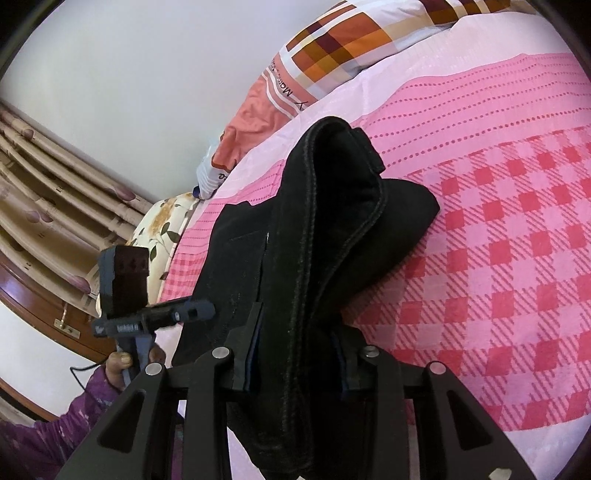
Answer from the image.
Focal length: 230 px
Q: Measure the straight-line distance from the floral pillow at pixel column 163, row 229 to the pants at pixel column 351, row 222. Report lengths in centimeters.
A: 77.9 centimeters
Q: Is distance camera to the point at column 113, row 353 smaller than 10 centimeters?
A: nope
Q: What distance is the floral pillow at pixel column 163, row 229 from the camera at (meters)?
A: 0.704 meters
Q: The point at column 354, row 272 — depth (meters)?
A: 0.097 meters
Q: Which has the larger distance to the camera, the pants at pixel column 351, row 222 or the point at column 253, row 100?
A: the point at column 253, row 100
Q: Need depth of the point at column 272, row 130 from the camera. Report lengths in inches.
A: 17.7 inches
